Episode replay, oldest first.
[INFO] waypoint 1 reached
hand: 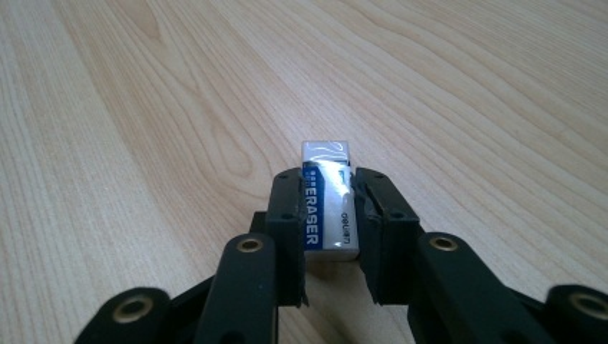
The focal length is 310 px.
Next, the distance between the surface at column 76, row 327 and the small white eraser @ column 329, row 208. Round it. 0.09 meters
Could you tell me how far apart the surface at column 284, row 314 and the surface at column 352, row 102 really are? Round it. 0.10 meters
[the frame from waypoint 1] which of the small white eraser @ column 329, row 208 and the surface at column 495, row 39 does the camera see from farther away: The surface at column 495, row 39
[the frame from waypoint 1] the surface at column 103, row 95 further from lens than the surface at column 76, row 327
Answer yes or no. Yes
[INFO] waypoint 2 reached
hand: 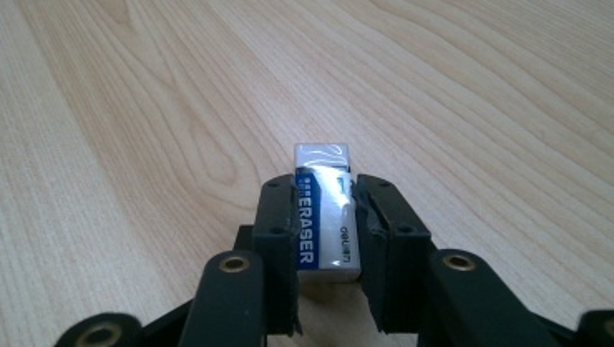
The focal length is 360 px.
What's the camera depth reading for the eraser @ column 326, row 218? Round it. 0.09 meters
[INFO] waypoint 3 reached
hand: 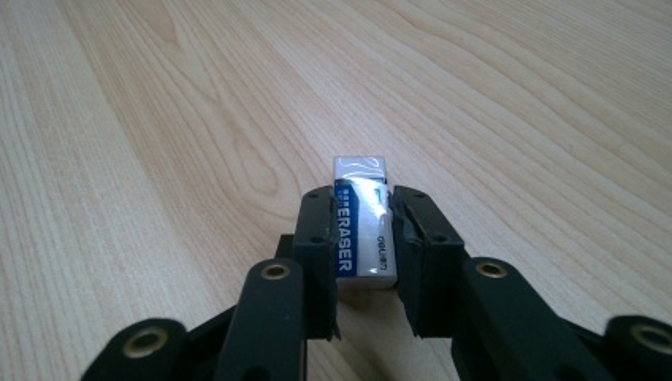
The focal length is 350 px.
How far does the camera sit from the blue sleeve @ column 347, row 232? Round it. 0.09 meters
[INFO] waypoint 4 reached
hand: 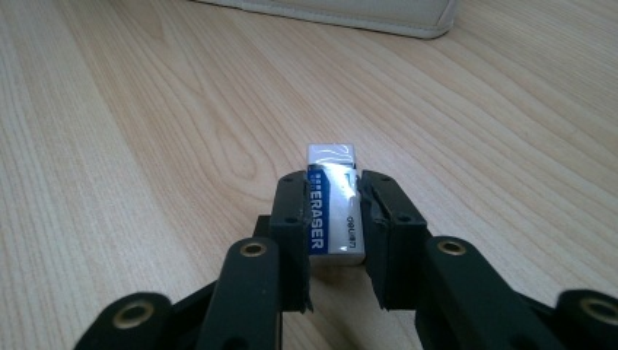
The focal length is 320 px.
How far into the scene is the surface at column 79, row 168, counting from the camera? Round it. 0.13 meters
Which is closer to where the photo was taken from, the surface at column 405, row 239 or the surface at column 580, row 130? The surface at column 405, row 239
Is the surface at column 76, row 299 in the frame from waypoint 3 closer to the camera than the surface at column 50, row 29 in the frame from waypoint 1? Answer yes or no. Yes
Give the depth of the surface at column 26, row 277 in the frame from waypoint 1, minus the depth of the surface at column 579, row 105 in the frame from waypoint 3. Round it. -0.05 meters
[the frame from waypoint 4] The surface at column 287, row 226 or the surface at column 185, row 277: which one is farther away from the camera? The surface at column 185, row 277
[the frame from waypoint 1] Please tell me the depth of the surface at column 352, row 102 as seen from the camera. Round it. 0.15 meters
